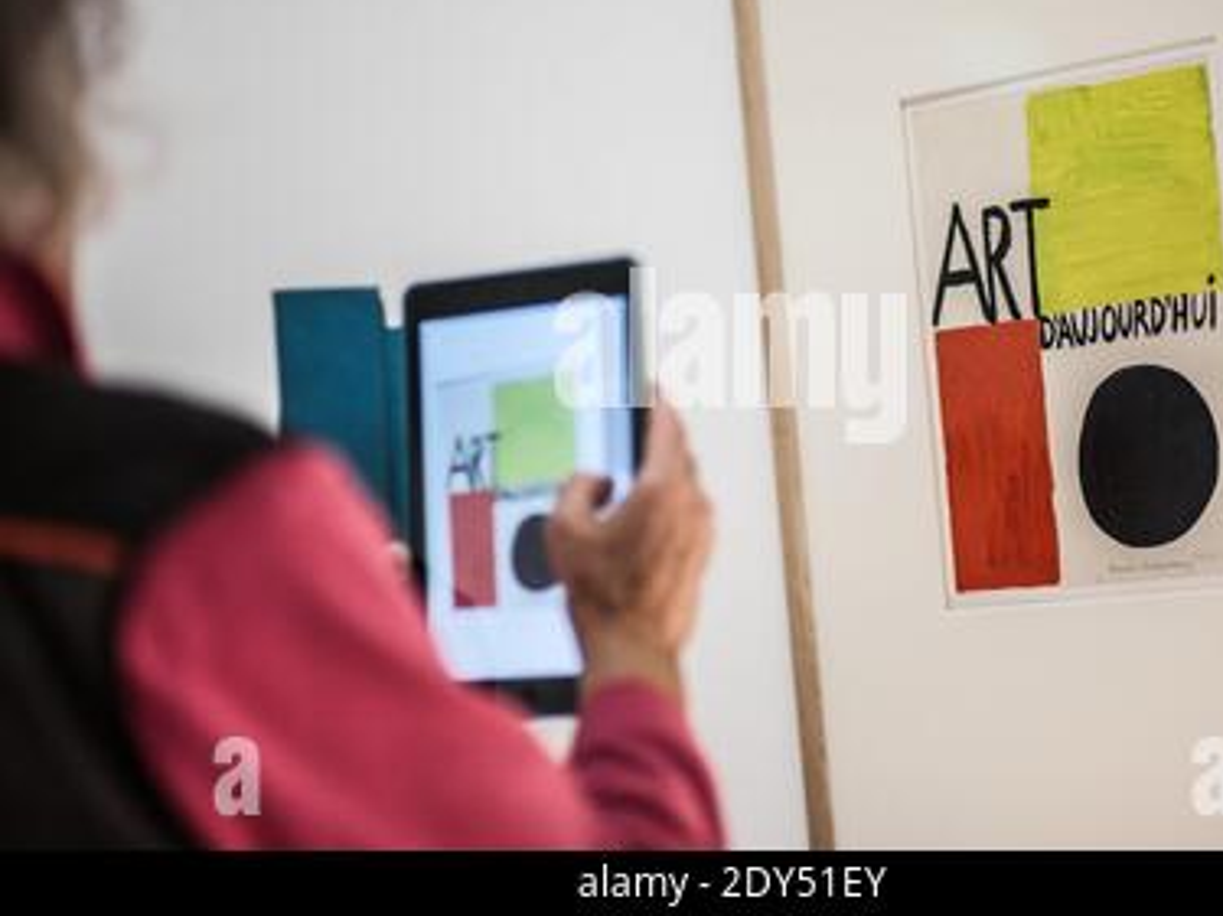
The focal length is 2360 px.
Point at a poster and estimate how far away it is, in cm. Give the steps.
Location: (1077, 334)
Endpoints: (1064, 73), (1097, 588)
Size in the image = sqrt((1097 - 1064)^2 + (588 - 73)^2) = 516 px
Real size ≈ 28.9 cm
Distance from the camera = focal length * real size / size in the image = 2360 * 28.9 / 516 = 132.2 cm
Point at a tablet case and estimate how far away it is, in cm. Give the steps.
Location: (347, 386)
Endpoints: (308, 288), (406, 536)
Size in the image = sqrt((406 - 308)^2 + (536 - 288)^2) = 267 px
Real size ≈ 16.1 cm
Distance from the camera = focal length * real size / size in the image = 2360 * 16.1 / 267 = 142.3 cm
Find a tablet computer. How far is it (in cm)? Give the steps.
Location: (513, 458)
Endpoints: (490, 682), (533, 272)
Size in the image = sqrt((533 - 490)^2 + (682 - 272)^2) = 412 px
Real size ≈ 22.4 cm
Distance from the camera = focal length * real size / size in the image = 2360 * 22.4 / 412 = 128.3 cm
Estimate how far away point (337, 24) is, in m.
1.56
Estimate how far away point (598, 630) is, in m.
1.01
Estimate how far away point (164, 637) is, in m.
0.80
